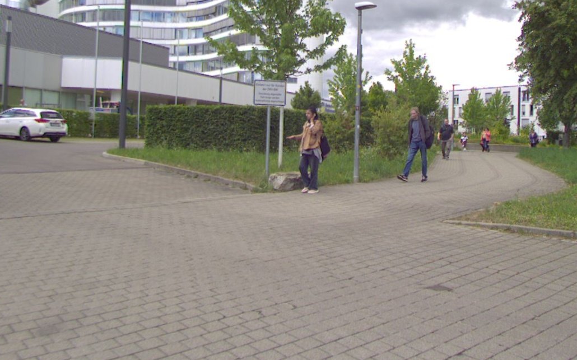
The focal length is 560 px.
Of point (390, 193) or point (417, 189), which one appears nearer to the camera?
point (390, 193)

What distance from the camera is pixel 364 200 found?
32.1 feet

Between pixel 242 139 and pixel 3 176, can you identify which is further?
pixel 242 139

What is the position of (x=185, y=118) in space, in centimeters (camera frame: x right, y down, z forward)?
(-372, -216, 2013)

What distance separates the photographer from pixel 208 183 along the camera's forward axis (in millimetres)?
11992

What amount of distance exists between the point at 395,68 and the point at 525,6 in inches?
433

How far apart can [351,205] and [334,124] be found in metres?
10.3

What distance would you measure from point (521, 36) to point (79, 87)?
3467 centimetres

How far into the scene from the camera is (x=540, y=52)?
25.3 m

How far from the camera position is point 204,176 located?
13.1m

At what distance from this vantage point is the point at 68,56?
43.4 meters

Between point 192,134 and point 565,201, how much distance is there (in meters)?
13.6

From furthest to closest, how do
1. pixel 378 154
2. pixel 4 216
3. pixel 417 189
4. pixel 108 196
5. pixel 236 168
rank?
pixel 378 154
pixel 236 168
pixel 417 189
pixel 108 196
pixel 4 216

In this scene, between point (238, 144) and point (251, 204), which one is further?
point (238, 144)

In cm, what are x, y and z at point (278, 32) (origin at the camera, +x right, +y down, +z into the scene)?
(-27, -371, 1426)

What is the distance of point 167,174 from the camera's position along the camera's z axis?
1339 cm

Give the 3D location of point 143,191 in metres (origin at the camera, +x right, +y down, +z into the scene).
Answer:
(-2.76, 0.20, 10.75)

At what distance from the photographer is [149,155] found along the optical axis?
16.1 metres

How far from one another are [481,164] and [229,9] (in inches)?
393

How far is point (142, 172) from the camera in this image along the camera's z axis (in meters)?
13.7

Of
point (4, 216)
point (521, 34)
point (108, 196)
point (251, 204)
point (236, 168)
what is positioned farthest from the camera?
point (521, 34)

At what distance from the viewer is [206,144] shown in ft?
64.1

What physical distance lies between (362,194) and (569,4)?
17.6 meters
